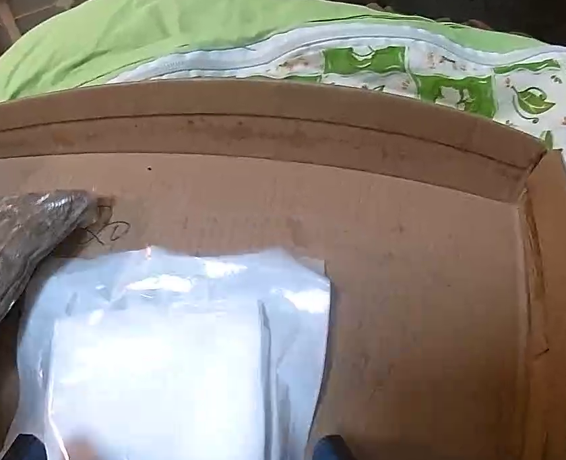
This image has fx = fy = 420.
<question>Camera distance of point (35, 209)? Use cm. A rough figure will do. Digits only.</question>
<answer>15</answer>
<question>Which sits in front relative to the camera, point (372, 356) or point (212, 424)?</question>
<answer>point (212, 424)</answer>
<question>What depth does the camera see point (236, 339) at? Use cm. A rough figure will do. Digits only.</question>
<answer>13</answer>
